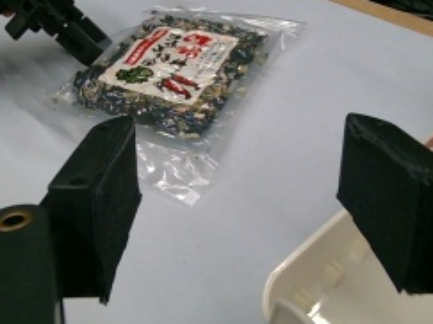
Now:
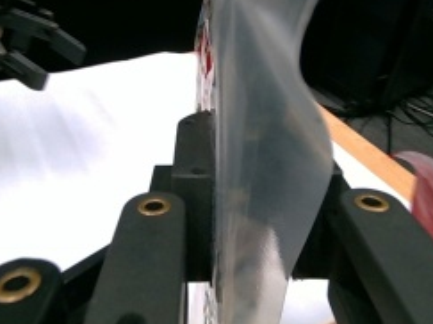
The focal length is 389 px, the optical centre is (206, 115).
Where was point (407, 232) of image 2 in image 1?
on the gripper
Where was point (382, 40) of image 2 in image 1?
out of view
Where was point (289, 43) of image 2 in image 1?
moved
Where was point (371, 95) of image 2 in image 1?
hidden
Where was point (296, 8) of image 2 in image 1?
moved
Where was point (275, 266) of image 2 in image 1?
moved
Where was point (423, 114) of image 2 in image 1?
hidden
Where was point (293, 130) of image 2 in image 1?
moved
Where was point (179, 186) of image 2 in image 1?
on the gripper
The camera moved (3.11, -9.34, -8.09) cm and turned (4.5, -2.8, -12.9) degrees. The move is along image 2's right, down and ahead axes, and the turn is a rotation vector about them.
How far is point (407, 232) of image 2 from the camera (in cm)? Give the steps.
In image 1: it moves with the camera, so can't triangulate
Estimated depth ≈ 6.5 cm
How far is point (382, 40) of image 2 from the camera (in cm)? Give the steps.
In image 1: out of view, so can't triangulate
Estimated depth ≈ 160.7 cm
